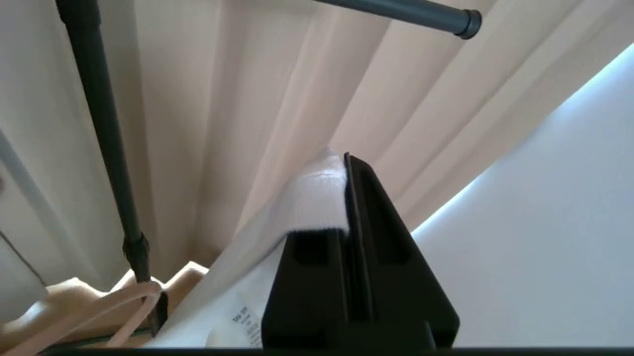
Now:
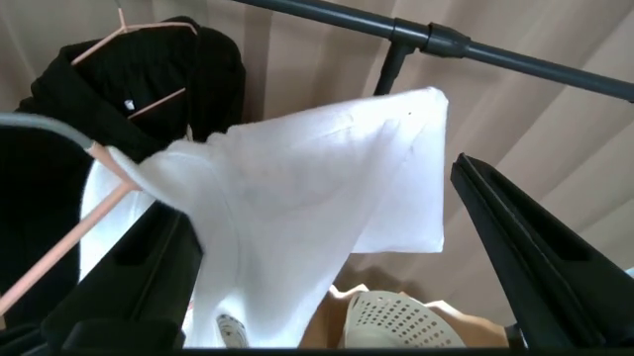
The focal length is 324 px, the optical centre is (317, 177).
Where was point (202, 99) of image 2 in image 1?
out of view
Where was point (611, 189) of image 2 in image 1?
[449, 119]
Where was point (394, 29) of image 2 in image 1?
out of view
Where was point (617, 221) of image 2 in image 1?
[457, 146]
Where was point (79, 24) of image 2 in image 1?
out of view
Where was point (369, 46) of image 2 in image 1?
out of view
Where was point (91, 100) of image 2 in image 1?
out of view
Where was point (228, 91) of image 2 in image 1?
out of view
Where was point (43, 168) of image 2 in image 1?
out of view
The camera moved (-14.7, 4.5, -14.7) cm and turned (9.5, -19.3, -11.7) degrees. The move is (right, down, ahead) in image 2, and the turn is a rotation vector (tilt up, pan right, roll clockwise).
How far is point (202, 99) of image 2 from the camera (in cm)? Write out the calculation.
Match in image 1: out of view, so can't triangulate
Estimated depth ≈ 59.2 cm
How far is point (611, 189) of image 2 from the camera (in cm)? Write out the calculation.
Match in image 1: (449, 119)
Lens distortion: small
Corrected for the turn = (449, 119) rotated by (-9.5, 19.3, 11.7) degrees = (606, 213)
Disparity in y = 213 - 189 = 24 px
Pixels from centre = 213 - 177 = 36 px
Depth = (focal length * move down - pixels from centre * move ahead) / disparity = (324 * 4.5 - 36 * (-14.7)) / 24 = (1458 - (-529.2)) / 24 = 1987.2 / 24 = 82.8 cm
